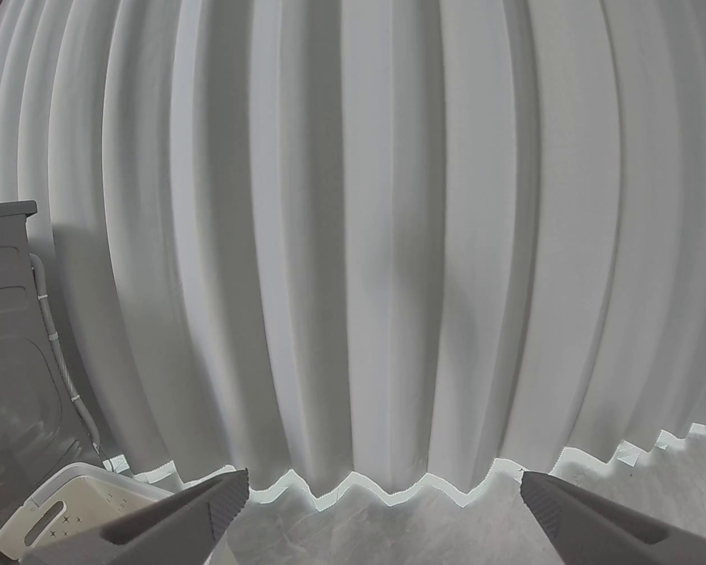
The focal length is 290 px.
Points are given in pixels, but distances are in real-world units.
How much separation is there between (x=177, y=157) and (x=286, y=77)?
0.288m

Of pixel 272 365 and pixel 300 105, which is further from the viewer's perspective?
pixel 272 365

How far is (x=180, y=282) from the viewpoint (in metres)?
0.661

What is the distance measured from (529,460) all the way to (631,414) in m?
0.326

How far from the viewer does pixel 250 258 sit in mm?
611

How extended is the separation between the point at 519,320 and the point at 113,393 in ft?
3.429

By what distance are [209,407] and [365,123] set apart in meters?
0.759

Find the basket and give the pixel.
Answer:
[107,515]

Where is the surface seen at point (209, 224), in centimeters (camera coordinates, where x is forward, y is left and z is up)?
(54.4, 27.6, 11.6)

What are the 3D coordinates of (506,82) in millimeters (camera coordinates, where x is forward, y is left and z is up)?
(444, -265, 372)

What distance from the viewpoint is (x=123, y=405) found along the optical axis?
2.182 feet

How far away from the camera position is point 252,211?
0.603 metres

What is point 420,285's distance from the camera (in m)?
0.559

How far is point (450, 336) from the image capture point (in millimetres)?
600

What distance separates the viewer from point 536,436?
0.610 metres

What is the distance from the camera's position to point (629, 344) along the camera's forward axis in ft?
1.774

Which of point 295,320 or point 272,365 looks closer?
point 295,320
